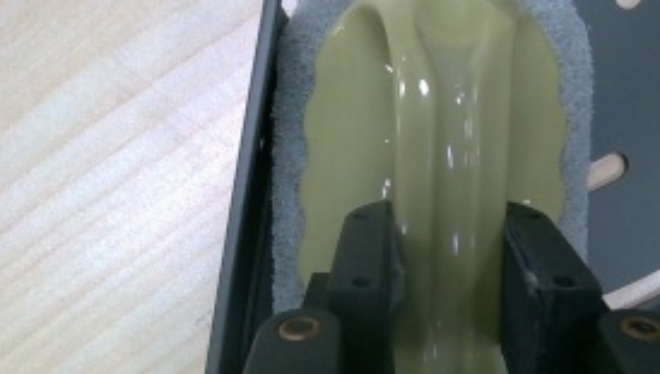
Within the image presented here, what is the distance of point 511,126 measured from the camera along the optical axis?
0.11 m

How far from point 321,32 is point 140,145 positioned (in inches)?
2.83

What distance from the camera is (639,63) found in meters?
0.14

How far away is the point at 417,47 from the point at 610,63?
0.09 m

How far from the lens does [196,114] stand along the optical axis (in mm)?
157

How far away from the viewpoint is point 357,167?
10.5cm

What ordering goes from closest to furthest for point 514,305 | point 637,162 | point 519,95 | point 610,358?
point 610,358 < point 514,305 < point 519,95 < point 637,162

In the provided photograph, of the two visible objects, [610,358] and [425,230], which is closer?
[610,358]

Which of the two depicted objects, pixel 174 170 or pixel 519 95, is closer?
pixel 519 95

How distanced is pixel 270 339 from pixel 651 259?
134 mm

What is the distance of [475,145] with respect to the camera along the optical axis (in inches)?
3.64

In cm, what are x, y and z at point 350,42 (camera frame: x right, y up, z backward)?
(0.4, 2.7, -10.1)

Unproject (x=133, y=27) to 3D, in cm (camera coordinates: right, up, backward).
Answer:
(-5.4, 4.4, -15.6)

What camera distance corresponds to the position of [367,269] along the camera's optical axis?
0.08m

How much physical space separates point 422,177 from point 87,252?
4.55 inches

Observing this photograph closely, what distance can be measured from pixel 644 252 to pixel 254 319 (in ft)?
0.40

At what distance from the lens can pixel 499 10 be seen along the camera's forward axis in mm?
99

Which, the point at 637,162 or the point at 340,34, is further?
the point at 637,162

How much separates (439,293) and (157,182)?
0.325ft

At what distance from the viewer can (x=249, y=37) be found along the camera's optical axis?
15.4 centimetres

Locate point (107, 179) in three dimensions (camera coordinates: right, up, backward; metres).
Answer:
(-0.064, 0.002, -0.161)

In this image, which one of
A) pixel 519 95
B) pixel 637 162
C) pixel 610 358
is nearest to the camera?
pixel 610 358

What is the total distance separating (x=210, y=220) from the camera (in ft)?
0.53
